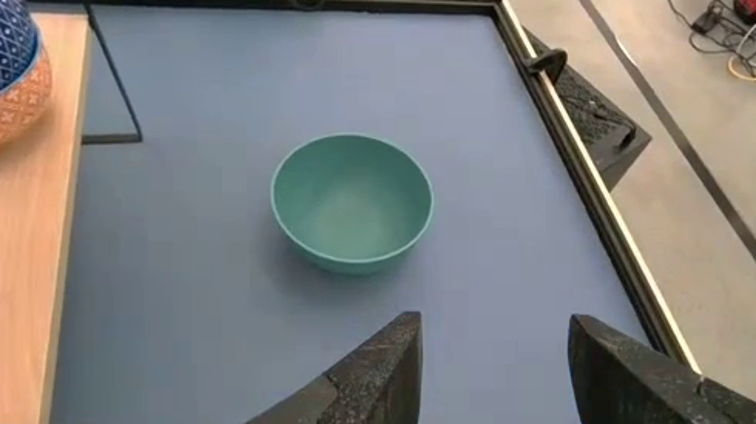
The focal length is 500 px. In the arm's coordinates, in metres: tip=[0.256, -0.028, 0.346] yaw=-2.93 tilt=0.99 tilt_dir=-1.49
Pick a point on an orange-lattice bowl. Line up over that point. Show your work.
Orange-lattice bowl: at (13, 111)
Where the gripper would land: below the image
Error right in the image ≈ -0.249 m
Error up in the image ≈ 0.188 m
Image right, in the arm's axes = (cos(yaw), sin(yaw)) = (cos(-2.93), sin(-2.93)) = (-0.978, -0.210)
Image up, in the arm's axes = (-sin(yaw), cos(yaw)) = (0.210, -0.978)
Move = error right · image right + error up · image up = -0.249 · (-0.978, -0.210) + 0.188 · (0.210, -0.978) = (0.283, -0.132) m
Target = tip + move = (0.256, -0.028) + (0.283, -0.132) = (0.539, -0.160) m
Distance to move = √(0.283² + (-0.132)²) = 0.312 m
Lined up to begin with (within 0.02 m)? 0.312 ≥ 0.02, so no
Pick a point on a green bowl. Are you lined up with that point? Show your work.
Green bowl: at (352, 201)
Where the gripper would land: below the image
Error right in the image ≈ -0.054 m
Error up in the image ≈ 0.298 m
Image right, in the arm's axes = (cos(yaw), sin(yaw)) = (cos(-2.93), sin(-2.93)) = (-0.978, -0.210)
Image up, in the arm's axes = (-sin(yaw), cos(yaw)) = (0.210, -0.978)
Move = error right · image right + error up · image up = -0.054 · (-0.978, -0.210) + 0.298 · (0.210, -0.978) = (0.115, -0.280) m
Target = tip + move = (0.256, -0.028) + (0.115, -0.280) = (0.371, -0.308) m
Distance to move = √(0.115² + (-0.280)²) = 0.303 m
Lined up (within 0.02 m)? 0.303 ≥ 0.02, so no
